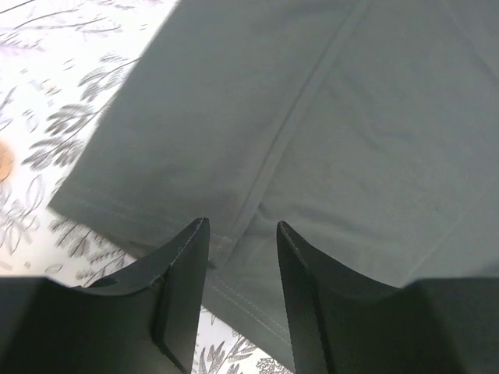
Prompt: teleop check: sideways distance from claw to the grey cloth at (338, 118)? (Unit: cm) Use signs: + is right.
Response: 6.4

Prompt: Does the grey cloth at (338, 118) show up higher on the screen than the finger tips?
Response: yes

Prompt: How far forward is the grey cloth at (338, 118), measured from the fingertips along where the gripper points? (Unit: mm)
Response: 84

